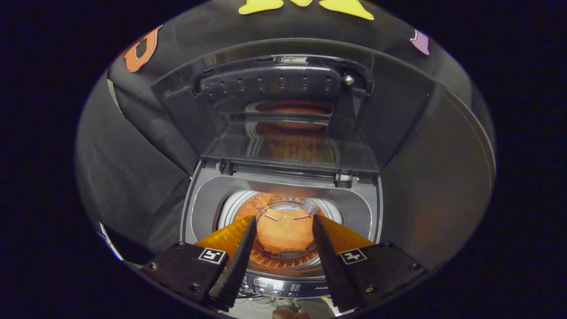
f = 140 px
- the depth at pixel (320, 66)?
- Its depth is about 9.5cm.
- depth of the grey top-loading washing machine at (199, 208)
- 23.3cm from the camera.
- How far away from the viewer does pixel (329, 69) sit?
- Depth: 9.7cm.
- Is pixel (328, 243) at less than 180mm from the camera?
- Yes
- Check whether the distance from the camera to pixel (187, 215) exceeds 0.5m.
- No
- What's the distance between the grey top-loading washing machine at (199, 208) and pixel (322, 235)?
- Straight line: 24.6cm.
